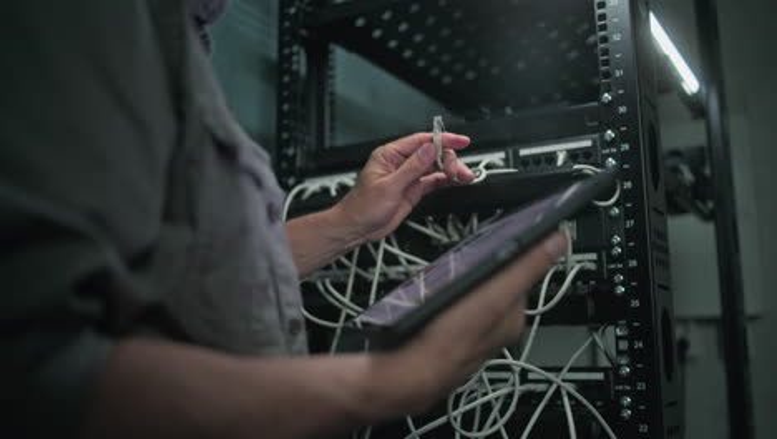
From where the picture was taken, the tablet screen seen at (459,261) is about 28.9 inches away.
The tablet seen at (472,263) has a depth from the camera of 26.6 inches.
